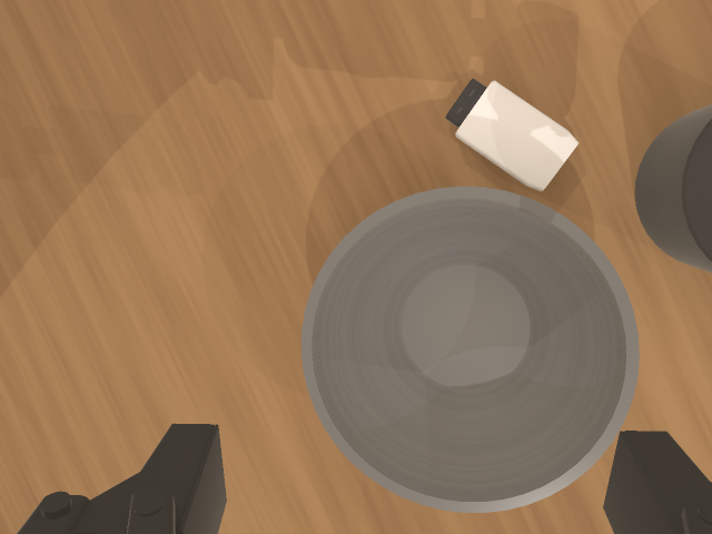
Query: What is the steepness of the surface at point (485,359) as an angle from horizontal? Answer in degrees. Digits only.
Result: 0
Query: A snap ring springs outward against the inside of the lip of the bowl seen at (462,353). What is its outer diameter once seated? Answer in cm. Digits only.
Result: 10
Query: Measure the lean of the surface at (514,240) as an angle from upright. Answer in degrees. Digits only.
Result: 35
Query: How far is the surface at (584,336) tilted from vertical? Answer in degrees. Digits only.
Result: 33
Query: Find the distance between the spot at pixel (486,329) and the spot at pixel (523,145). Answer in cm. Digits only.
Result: 7
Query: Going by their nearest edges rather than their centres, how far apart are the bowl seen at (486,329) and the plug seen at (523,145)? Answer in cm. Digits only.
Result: 2
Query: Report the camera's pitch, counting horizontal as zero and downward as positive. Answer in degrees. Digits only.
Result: 77
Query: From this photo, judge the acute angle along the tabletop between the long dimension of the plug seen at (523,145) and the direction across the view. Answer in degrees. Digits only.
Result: 35
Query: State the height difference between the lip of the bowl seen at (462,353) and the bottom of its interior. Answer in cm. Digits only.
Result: 4
